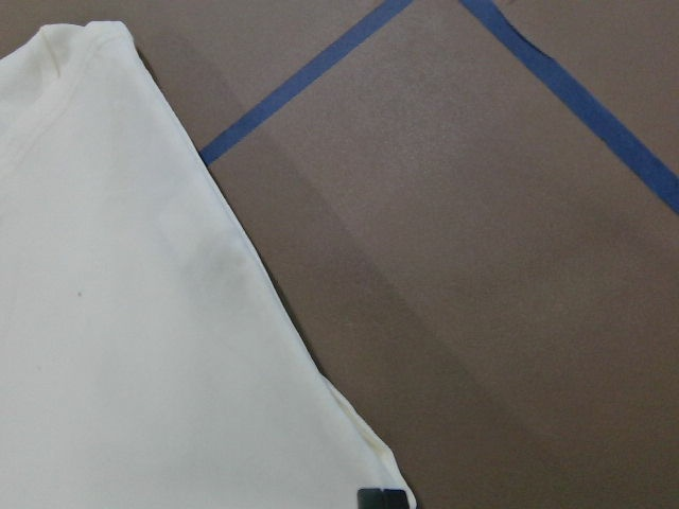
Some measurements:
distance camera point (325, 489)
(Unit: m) 0.189
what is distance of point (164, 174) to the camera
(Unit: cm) 24.5
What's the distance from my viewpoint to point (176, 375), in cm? 22.1
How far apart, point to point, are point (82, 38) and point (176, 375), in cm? 20.9
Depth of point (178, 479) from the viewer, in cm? 20.9
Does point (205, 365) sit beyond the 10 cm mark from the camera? yes
